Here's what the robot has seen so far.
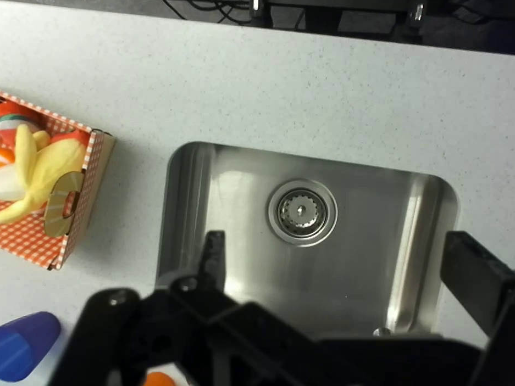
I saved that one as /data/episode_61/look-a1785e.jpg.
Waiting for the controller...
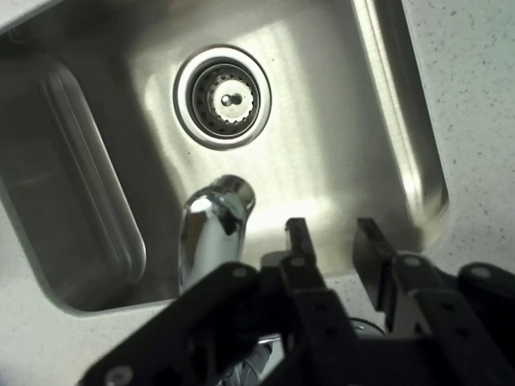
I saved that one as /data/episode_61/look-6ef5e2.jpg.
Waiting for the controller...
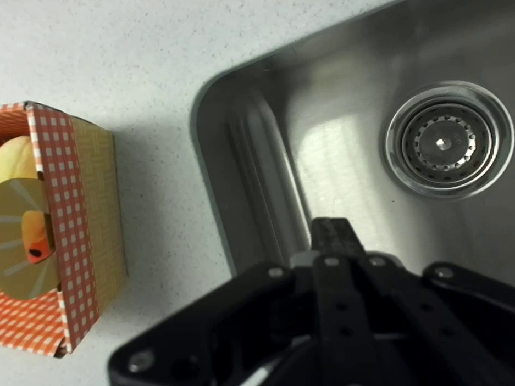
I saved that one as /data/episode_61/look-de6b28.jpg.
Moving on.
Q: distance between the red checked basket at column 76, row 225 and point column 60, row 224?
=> 0.020 m or so.
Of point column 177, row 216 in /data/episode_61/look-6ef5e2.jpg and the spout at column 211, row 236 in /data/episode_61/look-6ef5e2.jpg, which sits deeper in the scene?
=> That's point column 177, row 216 in /data/episode_61/look-6ef5e2.jpg.
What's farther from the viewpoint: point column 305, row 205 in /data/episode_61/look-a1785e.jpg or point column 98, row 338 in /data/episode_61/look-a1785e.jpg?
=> Point column 305, row 205 in /data/episode_61/look-a1785e.jpg, by depth.
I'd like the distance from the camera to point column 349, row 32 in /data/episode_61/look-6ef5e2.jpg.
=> Close to 0.391 m.
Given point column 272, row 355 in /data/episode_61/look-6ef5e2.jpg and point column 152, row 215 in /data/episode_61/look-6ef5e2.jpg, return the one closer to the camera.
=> Point column 272, row 355 in /data/episode_61/look-6ef5e2.jpg is the nearer one.
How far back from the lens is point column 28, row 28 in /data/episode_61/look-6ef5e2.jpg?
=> Estimated at 0.357 m.
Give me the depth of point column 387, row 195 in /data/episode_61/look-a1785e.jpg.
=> Depth: 0.660 m.
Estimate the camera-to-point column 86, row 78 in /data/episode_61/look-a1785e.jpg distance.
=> I'd estimate 0.548 m.
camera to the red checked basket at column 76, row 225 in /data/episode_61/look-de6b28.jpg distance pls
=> It's roughly 0.303 m from the lens.
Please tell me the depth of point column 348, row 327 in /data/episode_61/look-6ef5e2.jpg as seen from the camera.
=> Close to 0.091 m.
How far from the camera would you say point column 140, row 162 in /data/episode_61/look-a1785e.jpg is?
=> Maybe 0.554 m.
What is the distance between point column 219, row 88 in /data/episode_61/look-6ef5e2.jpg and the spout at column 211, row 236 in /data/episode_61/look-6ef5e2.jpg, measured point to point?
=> roughly 0.344 m
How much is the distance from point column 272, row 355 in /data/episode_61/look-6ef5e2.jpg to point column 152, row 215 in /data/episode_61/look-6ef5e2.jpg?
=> Straight line: 0.251 m.
